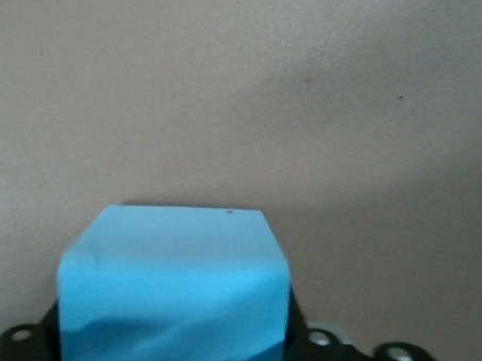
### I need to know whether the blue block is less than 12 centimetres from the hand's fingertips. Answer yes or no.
Yes.

